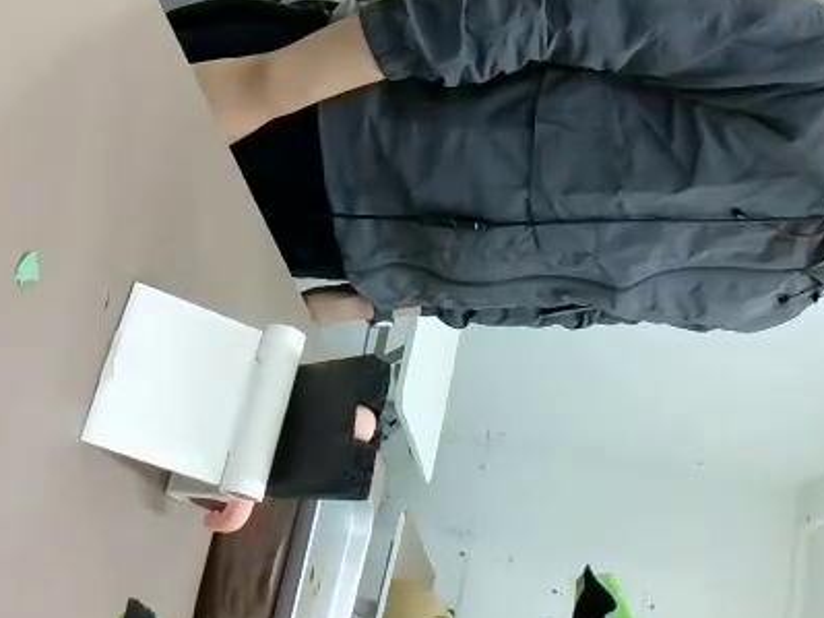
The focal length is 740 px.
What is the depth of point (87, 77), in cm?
35.7
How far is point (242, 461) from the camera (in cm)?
43.7
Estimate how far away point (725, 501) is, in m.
4.08
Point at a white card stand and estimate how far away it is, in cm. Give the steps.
Position in the image: (195, 385)
Edge pixels: (101, 374), (282, 426)
Span in pixels = √((282 - 101)² + (426 - 374)²) = 188 px
True span ≈ 11.3 cm
Distance from the camera = focal length × true span / span in pixels = 740 × 11.3 / 188 = 44.5 cm
